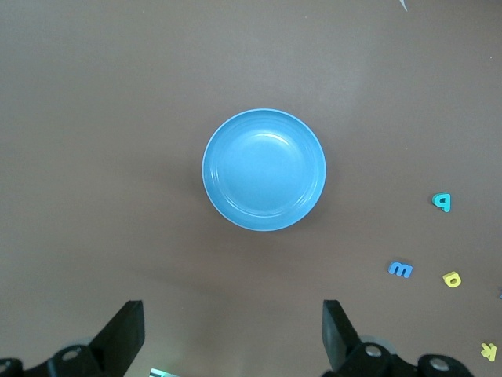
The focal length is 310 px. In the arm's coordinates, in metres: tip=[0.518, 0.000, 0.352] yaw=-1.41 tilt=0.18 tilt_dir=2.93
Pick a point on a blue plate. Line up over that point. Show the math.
Blue plate: pixel (263, 164)
Spot straight below the gripper: (260, 175)
Offset right in the image: about 0.005 m
Offset up in the image: about 0.018 m
Image right, in the arm's axes = (cos(yaw), sin(yaw)) = (cos(-1.41), sin(-1.41)) = (0.160, -0.987)
Image up, in the arm's axes = (-sin(yaw), cos(yaw)) = (0.987, 0.160)
Move = offset right * image right + offset up * image up = 0.005 * (0.160, -0.987) + 0.018 * (0.987, 0.160) = (0.019, -0.002) m
New position = tip + move = (0.518, 0.000) + (0.019, -0.002) = (0.537, -0.002) m
Length of the move = sqrt(0.019^2 + (-0.002)^2) = 0.019 m
Lined up already (within 0.02 m)? 0.019 < 0.02, so yes
